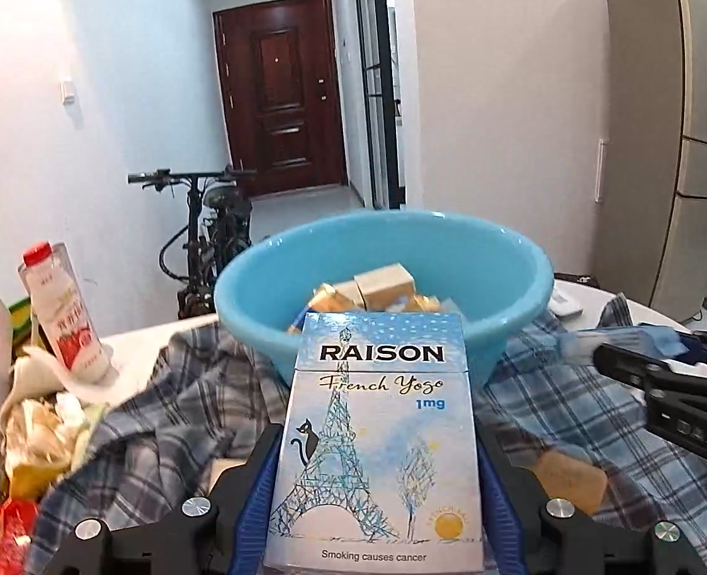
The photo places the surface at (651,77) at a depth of 1.1 meters.
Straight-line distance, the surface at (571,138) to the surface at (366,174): 2.0 meters.
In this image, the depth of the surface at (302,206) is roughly 3.6 meters.
